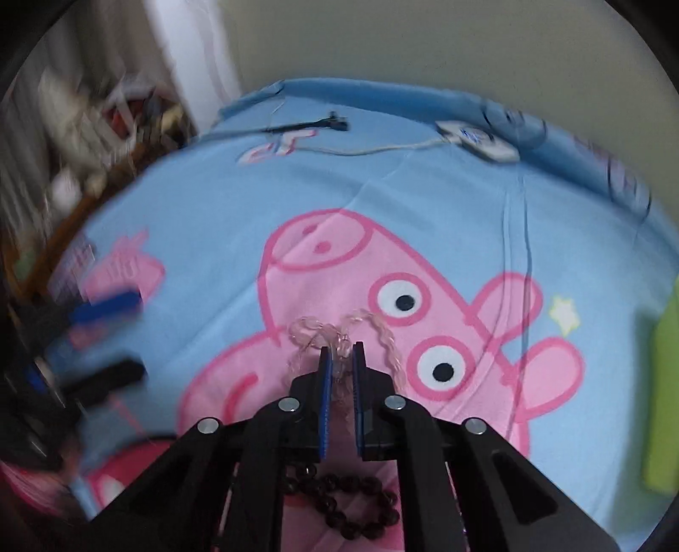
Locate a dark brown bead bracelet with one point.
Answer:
[344, 505]

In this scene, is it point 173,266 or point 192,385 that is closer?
point 192,385

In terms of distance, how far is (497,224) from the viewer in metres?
0.165

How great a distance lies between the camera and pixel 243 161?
0.271 metres

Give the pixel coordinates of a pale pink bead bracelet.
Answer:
(340, 338)

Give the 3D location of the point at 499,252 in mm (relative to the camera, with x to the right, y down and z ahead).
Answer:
(106, -25, 152)

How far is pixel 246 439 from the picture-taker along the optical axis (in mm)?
60

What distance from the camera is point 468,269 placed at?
149mm

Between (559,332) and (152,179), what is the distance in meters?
0.528

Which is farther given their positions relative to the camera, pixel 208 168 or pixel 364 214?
pixel 208 168

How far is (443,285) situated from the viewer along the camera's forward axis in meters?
0.146

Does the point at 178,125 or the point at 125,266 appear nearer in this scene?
the point at 125,266

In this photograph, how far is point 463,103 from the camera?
0.742 ft

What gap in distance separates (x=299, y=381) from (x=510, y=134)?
1.024 feet

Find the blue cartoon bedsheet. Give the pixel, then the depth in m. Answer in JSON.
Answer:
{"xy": [403, 191], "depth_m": 0.196}

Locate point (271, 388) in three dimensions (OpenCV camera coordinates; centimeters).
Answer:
(-3.7, 5.2, 12.8)

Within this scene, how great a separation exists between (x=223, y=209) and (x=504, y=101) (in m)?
0.333

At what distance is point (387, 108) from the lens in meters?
0.287

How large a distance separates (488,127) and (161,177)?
45.6cm

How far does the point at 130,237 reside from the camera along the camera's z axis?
0.771 feet
